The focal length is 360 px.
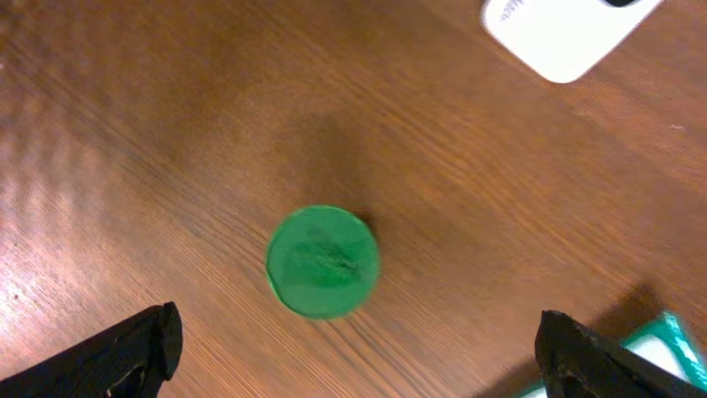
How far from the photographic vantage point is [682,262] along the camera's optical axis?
10.47 inches

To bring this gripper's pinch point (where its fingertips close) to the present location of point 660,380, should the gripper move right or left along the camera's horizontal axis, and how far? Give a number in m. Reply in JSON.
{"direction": "right", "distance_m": 0.053}

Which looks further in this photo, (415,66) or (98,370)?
(415,66)

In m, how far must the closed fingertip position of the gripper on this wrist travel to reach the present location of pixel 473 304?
0.21

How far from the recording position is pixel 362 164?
296mm

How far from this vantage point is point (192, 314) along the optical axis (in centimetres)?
29.2

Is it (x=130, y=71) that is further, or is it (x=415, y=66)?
(x=130, y=71)

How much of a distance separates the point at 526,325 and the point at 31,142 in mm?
452

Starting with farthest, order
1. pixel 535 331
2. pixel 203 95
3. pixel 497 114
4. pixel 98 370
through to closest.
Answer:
pixel 203 95 → pixel 497 114 → pixel 535 331 → pixel 98 370

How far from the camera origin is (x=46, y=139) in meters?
0.32

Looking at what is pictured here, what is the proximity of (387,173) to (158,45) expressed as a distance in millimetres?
240

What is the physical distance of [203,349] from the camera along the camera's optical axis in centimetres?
28.7

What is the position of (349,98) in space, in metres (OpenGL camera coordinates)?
(-0.001, 0.084, -0.304)

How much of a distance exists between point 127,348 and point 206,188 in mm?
243

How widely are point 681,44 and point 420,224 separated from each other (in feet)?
0.84

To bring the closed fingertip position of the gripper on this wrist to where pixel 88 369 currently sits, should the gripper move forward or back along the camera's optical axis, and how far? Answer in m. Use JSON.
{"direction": "back", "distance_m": 0.028}

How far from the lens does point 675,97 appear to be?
282 mm

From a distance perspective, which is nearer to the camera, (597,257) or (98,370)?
(98,370)

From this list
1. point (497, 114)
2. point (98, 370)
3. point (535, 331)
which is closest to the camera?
point (98, 370)

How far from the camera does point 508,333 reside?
10.63 inches

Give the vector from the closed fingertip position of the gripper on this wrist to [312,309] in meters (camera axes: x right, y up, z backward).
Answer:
(-0.021, -0.028, -0.107)

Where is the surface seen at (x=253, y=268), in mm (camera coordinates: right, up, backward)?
(-79, -57, -292)

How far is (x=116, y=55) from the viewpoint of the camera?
12.91 inches

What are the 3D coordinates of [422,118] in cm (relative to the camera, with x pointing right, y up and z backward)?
(6.0, 6.5, -29.7)

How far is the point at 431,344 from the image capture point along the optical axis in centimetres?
27.3

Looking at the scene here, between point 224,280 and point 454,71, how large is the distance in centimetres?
25.8

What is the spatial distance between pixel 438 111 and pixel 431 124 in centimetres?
1.3
